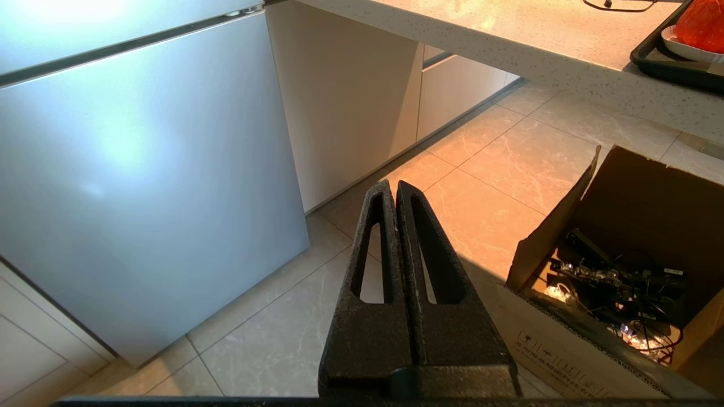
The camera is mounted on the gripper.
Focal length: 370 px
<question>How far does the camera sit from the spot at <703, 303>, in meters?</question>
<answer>It's 1.010 m away.</answer>
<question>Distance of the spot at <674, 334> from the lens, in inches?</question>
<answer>Roughly 41.0 in.</answer>
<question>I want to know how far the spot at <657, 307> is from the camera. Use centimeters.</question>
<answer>Close to 101.7 cm.</answer>
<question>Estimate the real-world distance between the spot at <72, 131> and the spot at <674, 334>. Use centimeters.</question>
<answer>Best guess: 155.7 cm.</answer>
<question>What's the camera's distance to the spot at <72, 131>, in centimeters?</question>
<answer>61.3 cm, roughly.</answer>
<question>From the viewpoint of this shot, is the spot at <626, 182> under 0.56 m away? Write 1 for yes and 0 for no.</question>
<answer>0</answer>
